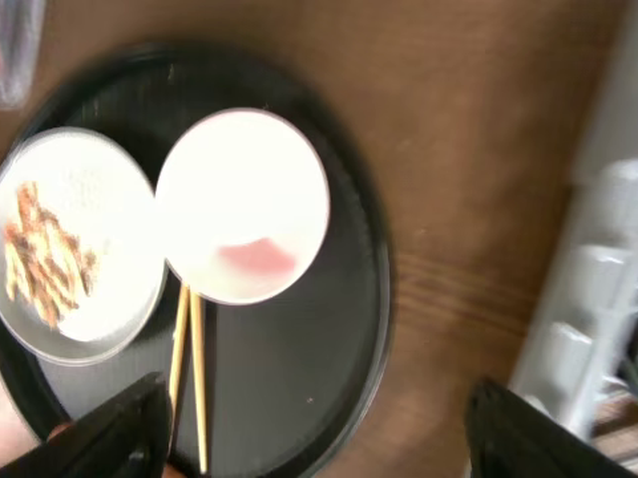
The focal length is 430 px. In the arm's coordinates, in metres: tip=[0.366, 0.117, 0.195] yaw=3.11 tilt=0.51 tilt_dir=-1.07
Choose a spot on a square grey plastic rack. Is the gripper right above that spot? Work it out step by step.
Square grey plastic rack: pixel (629, 360)
Going straight down, the gripper lands at: (395, 293)
Offset right in the image ≈ 0.131 m
Offset up in the image ≈ -0.032 m
Image right, in the arm's axes = (cos(yaw), sin(yaw)) = (cos(3.11), sin(3.11)) = (-1.000, 0.032)
Image up, in the arm's axes = (-sin(yaw), cos(yaw)) = (-0.032, -1.000)
Move = offset right × image right + offset up × image up = 0.131 × (-1.000, 0.032) + (-0.032) × (-0.032, -1.000) = (-0.130, 0.036) m
Goal = tip + move = (0.366, 0.117) + (-0.130, 0.036) = (0.236, 0.153) m
Length of the move = √((-0.130)² + 0.036²) = 0.135 m
Lined up (within 0.02 m)? 0.135 ≥ 0.02, so no
